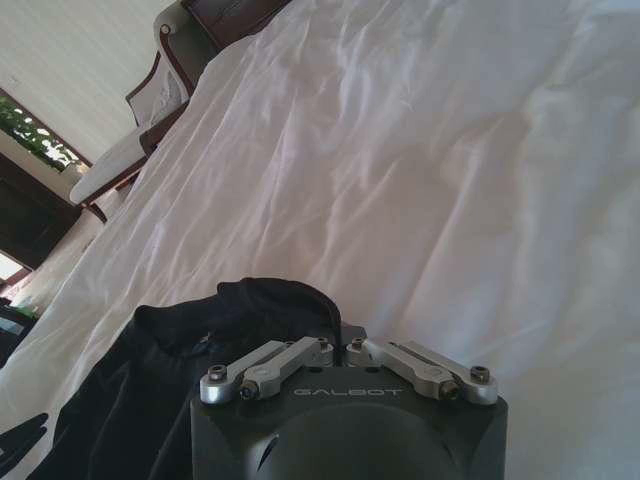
### The spot at pixel (274, 306) — depth (cm)? Number only.
27.8

### The spot at pixel (449, 220) — depth (cm)? Number only.
26.1

### The spot at pixel (581, 93) — depth (cm)? Number only.
27.2

### The spot at pixel (167, 319) — depth (cm)? Number only.
36.0

